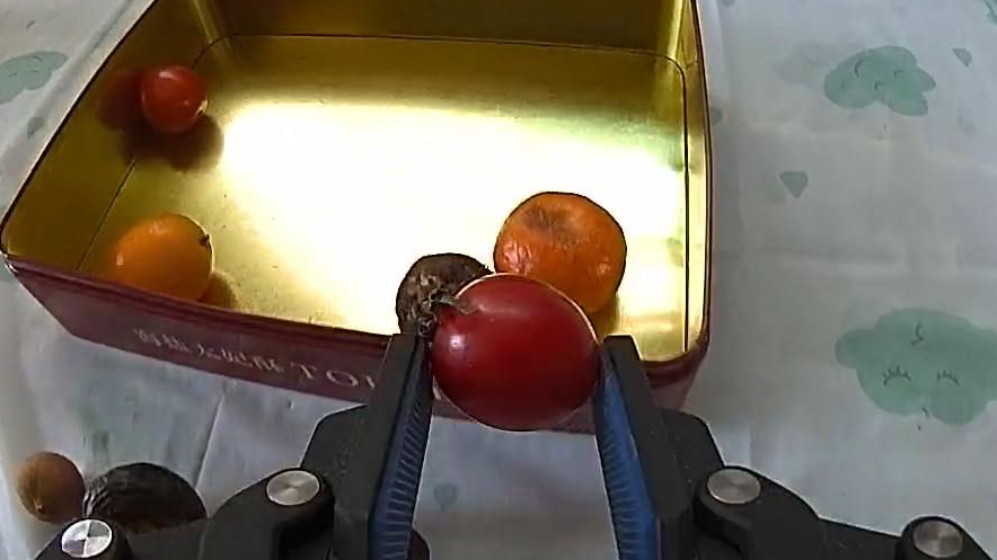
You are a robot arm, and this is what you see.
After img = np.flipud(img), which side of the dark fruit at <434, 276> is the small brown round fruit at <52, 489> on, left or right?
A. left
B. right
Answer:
A
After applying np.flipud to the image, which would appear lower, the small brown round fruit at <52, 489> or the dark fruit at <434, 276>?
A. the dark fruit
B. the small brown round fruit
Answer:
A
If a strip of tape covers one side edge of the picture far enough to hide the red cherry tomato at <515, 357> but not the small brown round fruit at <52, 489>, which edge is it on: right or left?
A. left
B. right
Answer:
B
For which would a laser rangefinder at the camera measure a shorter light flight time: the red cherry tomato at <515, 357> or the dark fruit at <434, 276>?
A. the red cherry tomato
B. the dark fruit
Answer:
A
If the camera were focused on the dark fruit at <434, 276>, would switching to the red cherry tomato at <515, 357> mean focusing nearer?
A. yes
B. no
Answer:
A
